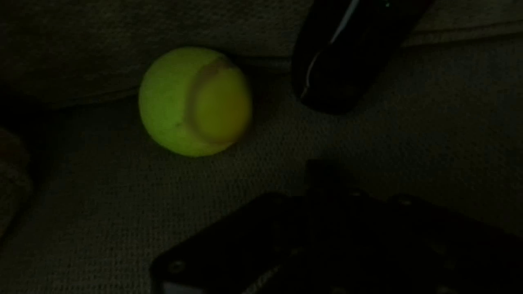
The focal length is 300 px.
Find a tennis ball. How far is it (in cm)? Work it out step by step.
Pixel: (195, 105)
Edges: (139, 108), (249, 95)
Span in the image = sqrt((249 - 139)^2 + (108 - 95)^2) = 111 px
Physical span ≈ 5.8 cm
Depth = focal length * physical span / span in the image = 300 * 5.8 / 111 = 15.7 cm
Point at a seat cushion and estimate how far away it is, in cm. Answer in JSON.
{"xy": [425, 142], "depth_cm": 15.0}
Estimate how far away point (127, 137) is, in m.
0.196
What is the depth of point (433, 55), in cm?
17.3
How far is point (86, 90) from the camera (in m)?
0.191
